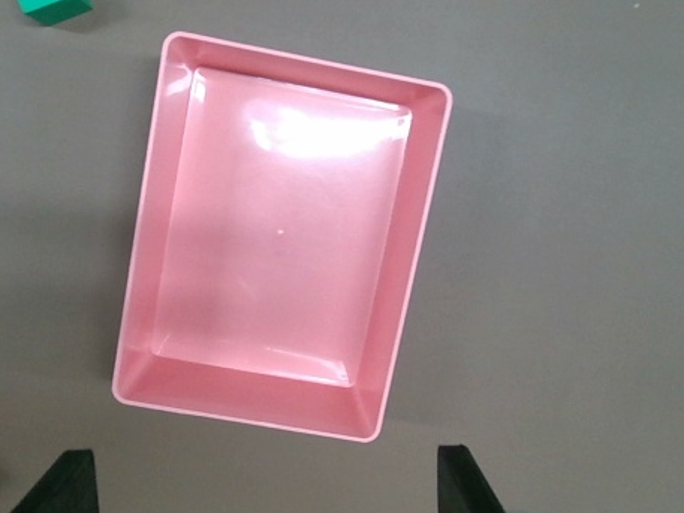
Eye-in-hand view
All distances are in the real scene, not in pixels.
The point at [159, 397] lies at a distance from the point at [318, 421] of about 15 centimetres.
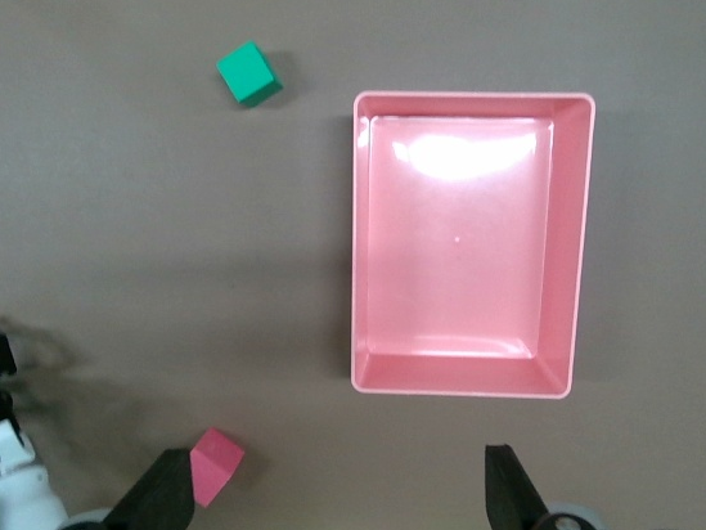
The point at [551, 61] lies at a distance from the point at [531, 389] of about 38 centimetres.
